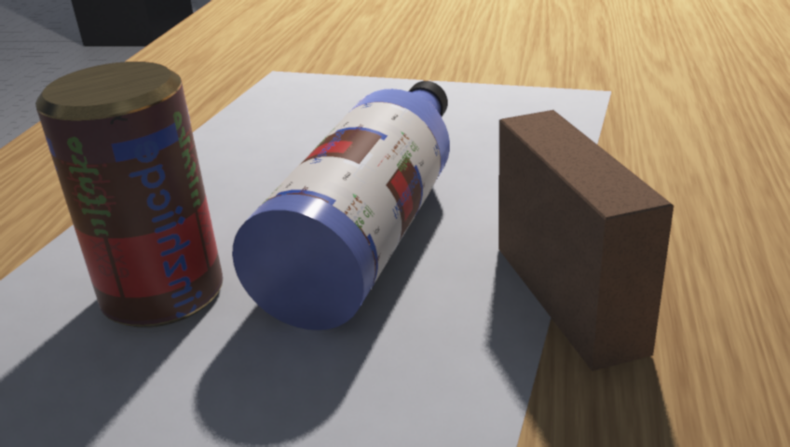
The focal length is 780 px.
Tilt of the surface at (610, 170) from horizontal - 0 degrees
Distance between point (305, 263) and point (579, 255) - 12.7cm
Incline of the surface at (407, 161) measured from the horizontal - 56 degrees
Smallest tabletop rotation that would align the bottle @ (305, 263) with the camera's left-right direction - 71 degrees
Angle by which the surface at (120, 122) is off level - 90 degrees
